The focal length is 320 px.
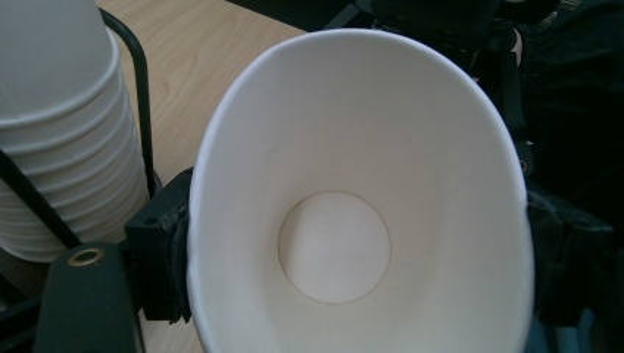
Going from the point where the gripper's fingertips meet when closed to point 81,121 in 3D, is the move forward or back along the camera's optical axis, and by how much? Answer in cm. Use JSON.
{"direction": "forward", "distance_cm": 2.2}

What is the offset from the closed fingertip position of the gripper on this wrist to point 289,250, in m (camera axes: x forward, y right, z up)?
(0.027, -0.020, -0.025)

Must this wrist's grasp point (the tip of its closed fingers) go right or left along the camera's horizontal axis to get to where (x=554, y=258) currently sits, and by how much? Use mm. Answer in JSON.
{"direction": "right", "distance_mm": 40}

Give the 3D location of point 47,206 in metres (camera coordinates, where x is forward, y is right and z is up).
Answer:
(0.146, -0.122, -0.014)

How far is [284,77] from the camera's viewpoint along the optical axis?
0.084m

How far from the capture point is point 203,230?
0.075 metres

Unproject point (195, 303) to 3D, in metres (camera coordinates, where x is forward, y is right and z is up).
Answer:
(0.068, -0.025, -0.027)

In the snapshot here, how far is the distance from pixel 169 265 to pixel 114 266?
1.0 centimetres

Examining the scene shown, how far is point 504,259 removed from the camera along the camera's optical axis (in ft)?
0.245

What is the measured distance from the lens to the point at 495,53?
14.0cm

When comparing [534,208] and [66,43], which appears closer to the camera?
[534,208]

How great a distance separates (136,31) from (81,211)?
294 millimetres

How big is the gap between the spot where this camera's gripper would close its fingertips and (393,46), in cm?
5.3

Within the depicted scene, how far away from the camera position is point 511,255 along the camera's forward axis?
73mm

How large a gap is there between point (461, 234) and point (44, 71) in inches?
5.96

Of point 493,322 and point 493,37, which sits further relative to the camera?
point 493,37

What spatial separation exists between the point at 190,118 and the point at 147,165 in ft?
0.330

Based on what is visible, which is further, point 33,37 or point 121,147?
point 121,147

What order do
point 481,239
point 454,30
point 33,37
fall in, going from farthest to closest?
1. point 454,30
2. point 33,37
3. point 481,239

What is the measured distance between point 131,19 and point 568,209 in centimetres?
46.6

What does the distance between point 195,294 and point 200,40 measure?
395 millimetres

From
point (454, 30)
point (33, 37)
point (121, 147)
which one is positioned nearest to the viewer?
point (33, 37)

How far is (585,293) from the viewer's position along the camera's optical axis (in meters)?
0.065

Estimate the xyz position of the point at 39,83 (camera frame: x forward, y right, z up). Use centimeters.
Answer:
(11.5, -10.0, 3.4)

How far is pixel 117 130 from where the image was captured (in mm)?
159

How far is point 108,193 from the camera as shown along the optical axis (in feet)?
0.570

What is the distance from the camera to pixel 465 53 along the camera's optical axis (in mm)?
141
